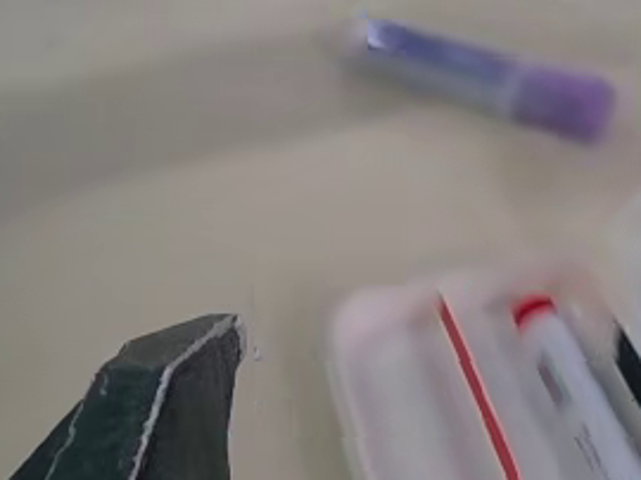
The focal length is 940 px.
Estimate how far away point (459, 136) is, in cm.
35.8
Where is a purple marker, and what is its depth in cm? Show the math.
Pixel: (551, 98)
Endpoints: (354, 47), (612, 113)
Size in pixels = √((612 - 354)² + (113 - 47)²) = 266 px
Physical size ≈ 10.7 cm
Depth = focal length · physical size / size in pixels = 940 · 10.7 / 266 = 37.8 cm
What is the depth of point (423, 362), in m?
0.281
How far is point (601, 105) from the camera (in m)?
0.350
